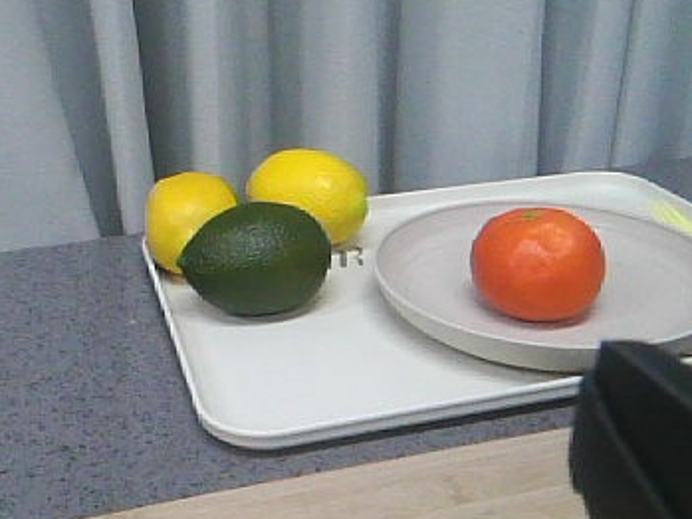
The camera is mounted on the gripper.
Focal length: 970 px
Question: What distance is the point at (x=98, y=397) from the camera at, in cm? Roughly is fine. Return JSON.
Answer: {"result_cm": 48}

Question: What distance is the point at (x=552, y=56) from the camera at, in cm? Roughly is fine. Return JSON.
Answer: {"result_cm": 77}

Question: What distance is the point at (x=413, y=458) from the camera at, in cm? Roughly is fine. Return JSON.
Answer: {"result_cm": 42}

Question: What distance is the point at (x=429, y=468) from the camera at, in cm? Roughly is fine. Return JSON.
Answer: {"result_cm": 42}

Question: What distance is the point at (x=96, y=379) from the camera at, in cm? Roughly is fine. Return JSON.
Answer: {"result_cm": 49}

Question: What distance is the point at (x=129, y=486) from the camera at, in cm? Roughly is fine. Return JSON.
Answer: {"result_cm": 42}

